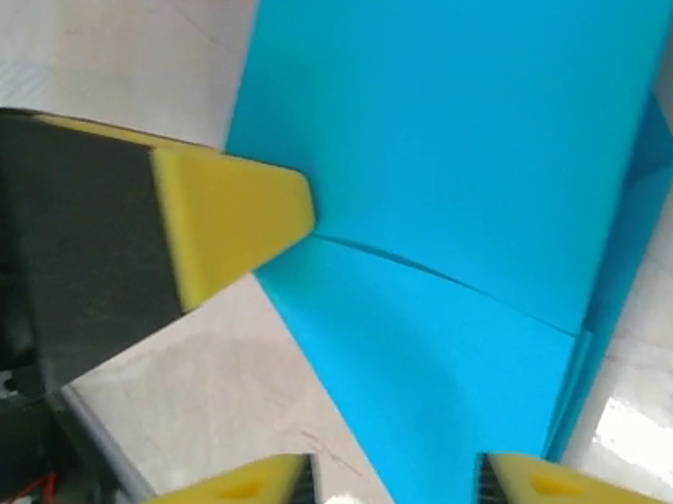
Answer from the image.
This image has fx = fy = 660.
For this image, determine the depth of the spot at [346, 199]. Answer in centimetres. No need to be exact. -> About 16 cm.
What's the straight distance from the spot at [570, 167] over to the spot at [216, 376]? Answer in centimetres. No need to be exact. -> About 19 cm.
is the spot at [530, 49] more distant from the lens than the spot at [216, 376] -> No.
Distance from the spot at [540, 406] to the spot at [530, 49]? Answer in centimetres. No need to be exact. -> About 8 cm.
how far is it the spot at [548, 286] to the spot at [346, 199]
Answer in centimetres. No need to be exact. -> About 5 cm.
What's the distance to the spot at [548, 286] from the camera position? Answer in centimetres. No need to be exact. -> About 14 cm.
